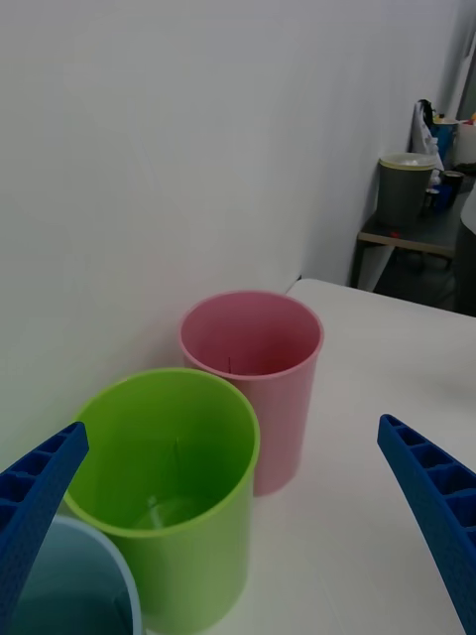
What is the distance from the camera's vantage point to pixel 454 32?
7.626ft

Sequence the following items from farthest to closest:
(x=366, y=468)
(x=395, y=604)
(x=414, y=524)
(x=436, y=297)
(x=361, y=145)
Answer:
(x=436, y=297), (x=361, y=145), (x=366, y=468), (x=414, y=524), (x=395, y=604)

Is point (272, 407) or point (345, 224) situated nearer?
point (272, 407)

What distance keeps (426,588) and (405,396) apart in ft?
0.954

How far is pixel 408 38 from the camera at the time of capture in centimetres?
132.0

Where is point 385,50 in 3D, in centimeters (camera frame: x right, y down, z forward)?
(42.8, -77.6, 111.0)

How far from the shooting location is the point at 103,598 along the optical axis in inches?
12.10

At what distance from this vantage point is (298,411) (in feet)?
1.439

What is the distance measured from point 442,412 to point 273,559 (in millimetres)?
354

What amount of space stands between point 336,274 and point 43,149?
1.127 m

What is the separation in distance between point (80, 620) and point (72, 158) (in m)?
0.397

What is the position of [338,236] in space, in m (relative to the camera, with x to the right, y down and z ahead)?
(0.318, -0.259, 1.213)

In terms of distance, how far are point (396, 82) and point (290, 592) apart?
1.538 meters

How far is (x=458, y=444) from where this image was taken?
0.560 meters

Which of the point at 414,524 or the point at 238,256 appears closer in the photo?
the point at 414,524

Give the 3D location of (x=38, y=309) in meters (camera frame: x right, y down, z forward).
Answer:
(-0.177, -0.010, 0.345)

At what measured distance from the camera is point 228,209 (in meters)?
0.590

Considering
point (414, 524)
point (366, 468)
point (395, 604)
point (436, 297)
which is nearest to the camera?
point (395, 604)

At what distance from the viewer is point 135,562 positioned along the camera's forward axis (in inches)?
11.09

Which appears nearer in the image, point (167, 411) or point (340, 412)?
point (167, 411)

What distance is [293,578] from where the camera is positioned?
1.398ft

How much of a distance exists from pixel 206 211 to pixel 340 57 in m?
0.562

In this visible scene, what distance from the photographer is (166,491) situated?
47.6 cm
